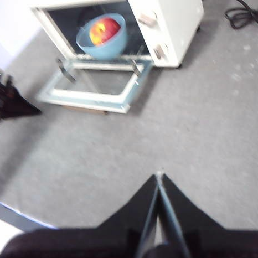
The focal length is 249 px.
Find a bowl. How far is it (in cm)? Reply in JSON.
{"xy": [101, 45], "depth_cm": 52.8}
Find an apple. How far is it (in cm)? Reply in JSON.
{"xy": [105, 30], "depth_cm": 54.5}
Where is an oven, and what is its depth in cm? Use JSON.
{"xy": [172, 22], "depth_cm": 52.6}
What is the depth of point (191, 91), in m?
0.56
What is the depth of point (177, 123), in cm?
52.2
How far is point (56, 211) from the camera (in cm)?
48.5
